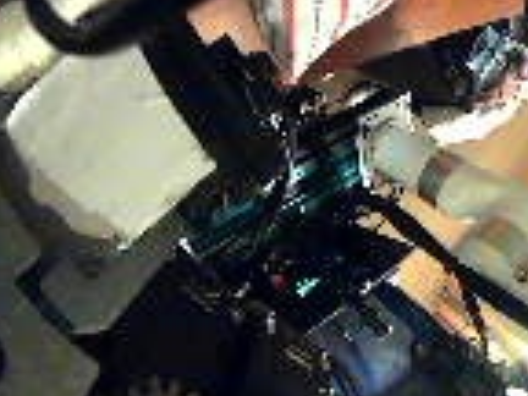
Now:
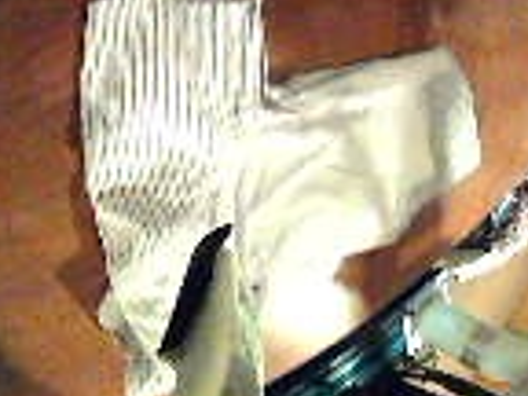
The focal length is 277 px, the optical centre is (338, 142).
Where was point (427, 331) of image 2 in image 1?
[380, 154]
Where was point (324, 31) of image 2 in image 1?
out of view
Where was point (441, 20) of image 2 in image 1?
out of view
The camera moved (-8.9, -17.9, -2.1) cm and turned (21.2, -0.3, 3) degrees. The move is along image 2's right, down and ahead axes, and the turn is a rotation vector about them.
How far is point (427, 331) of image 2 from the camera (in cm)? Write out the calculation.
Same point in image 1: (380, 154)
Lens distortion: too large to triangulate
Depth ~ 47.0 cm
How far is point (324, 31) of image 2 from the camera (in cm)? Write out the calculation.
Same point in image 1: out of view, so can't triangulate
Depth ~ 24.7 cm
